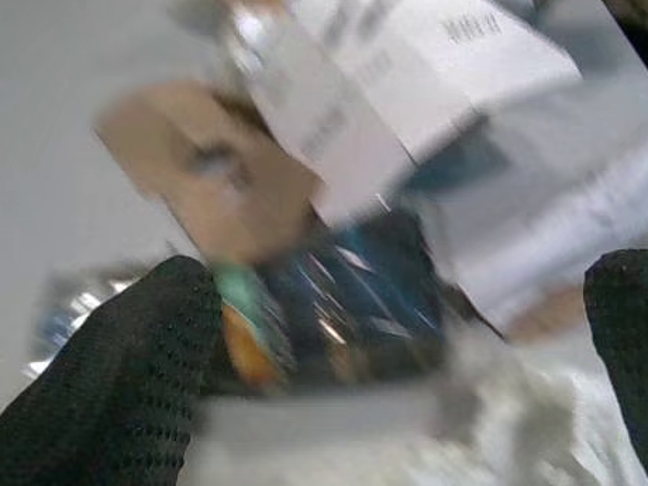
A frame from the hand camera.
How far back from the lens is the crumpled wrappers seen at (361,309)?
The crumpled wrappers seen at (361,309) lie at roughly 0.15 m from the camera.
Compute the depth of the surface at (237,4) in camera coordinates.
As far as I can tell, the surface at (237,4) is 0.31 m from the camera.
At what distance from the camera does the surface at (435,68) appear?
The distance between the lens and the surface at (435,68) is 0.19 m.
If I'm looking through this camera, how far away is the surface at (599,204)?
From the lens, the surface at (599,204) is about 0.18 m away.
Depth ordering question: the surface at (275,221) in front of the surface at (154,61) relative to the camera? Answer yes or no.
yes
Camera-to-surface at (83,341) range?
Seen from the camera, the surface at (83,341) lies at a depth of 0.07 m.
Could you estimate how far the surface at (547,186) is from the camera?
The surface at (547,186) is at a depth of 0.22 m.
